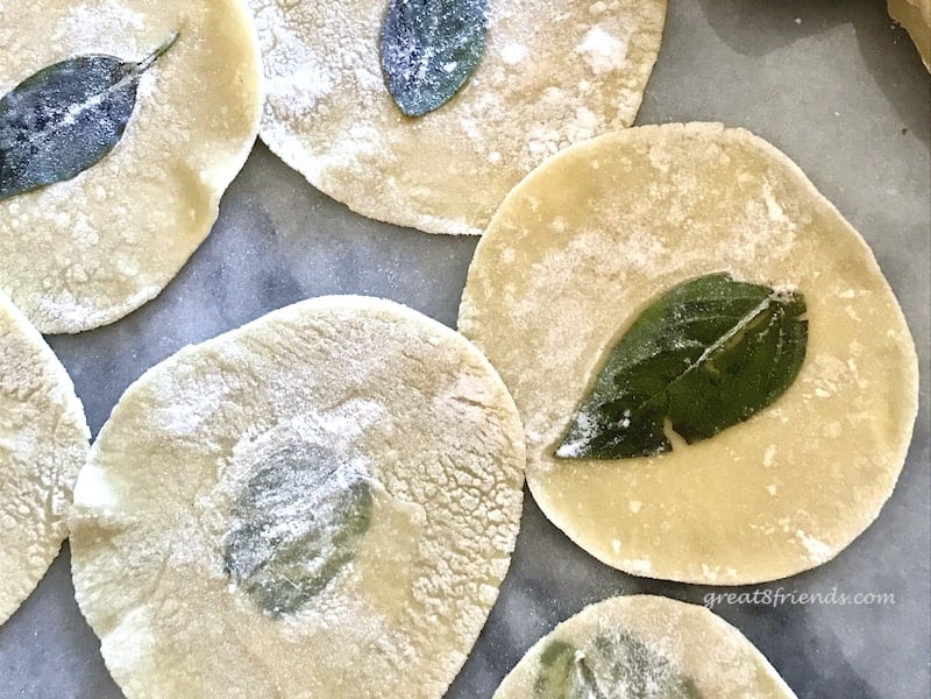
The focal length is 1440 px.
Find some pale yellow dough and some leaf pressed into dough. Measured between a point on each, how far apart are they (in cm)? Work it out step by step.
Pale yellow dough: pixel (634, 260), depth ≈ 27.1 cm
Leaf pressed into dough: pixel (690, 368), depth ≈ 26.7 cm
Offset in the image plane ≈ 2.3 cm
Depth offset = 27.1 - 26.7 = 0.4 cm
Straight-line distance = √(offset in the image plane² + depth offset²) = √(2.3² + 0.4²) = 2.3 cm
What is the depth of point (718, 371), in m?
0.267
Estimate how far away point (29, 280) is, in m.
0.275
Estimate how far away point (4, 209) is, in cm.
27.5
